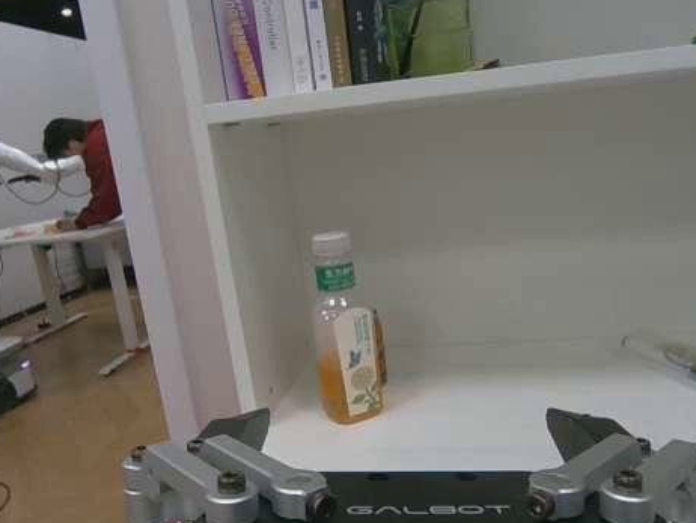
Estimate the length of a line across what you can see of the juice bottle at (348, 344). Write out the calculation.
True size ≈ 20.2 cm
Edge pixels: (337, 233), (356, 420)
Apparent size = √((356 − 337)² + (420 − 233)²) = 188 px
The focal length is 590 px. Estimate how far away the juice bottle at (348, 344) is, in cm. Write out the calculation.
Depth = focal length × true size / apparent size = 590 × 20.2 / 188 = 63.4 cm
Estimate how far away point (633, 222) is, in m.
0.761
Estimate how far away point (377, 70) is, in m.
0.595
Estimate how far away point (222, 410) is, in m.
0.935
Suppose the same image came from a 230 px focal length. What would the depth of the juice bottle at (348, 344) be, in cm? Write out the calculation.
Depth = focal length × true size / apparent size = 230 × 20.2 / 188 = 24.7 cm
